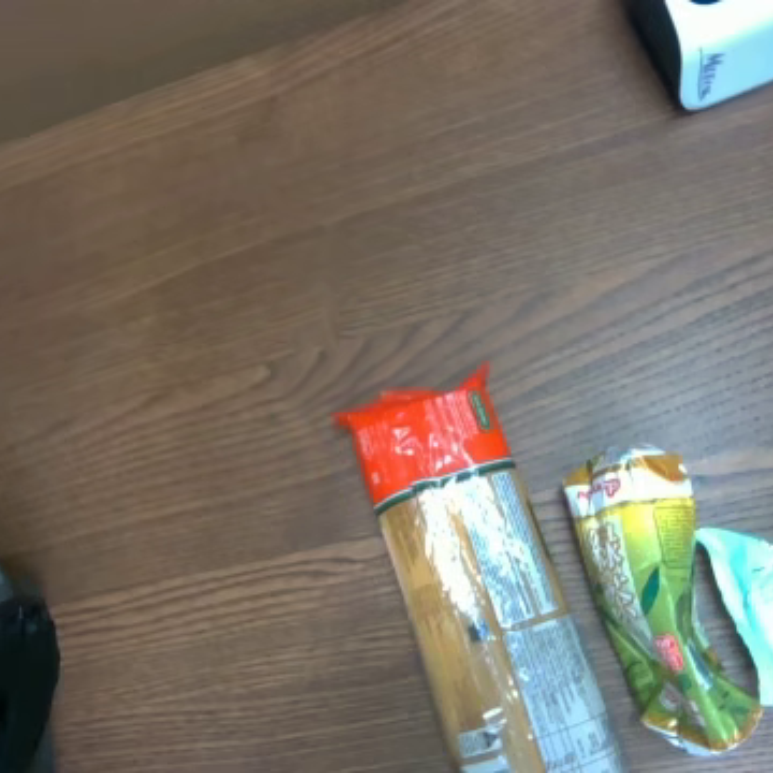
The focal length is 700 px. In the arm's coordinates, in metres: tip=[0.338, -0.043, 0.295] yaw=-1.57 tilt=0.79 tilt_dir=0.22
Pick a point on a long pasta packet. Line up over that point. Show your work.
Long pasta packet: pixel (509, 675)
Spot straight below the gripper: (522, 619)
Gap right in the image ≈ -0.007 m
Gap up in the image ≈ -0.025 m
Image right, in the arm's axes = (cos(yaw), sin(yaw)) = (cos(-1.57), sin(-1.57)) = (0.001, -1.000)
Image up, in the arm's axes = (-sin(yaw), cos(yaw)) = (1.000, 0.001)
Move = gap right · image right + gap up · image up = -0.007 · (0.001, -1.000) + (-0.025) · (1.000, 0.001) = (-0.025, 0.007) m
Goal = tip + move = (0.338, -0.043) + (-0.025, 0.007) = (0.313, -0.036) m
Distance to move = √((-0.025)² + 0.007²) = 0.026 m
Lined up to begin with (within 0.02 m)? 0.026 ≥ 0.02, so no
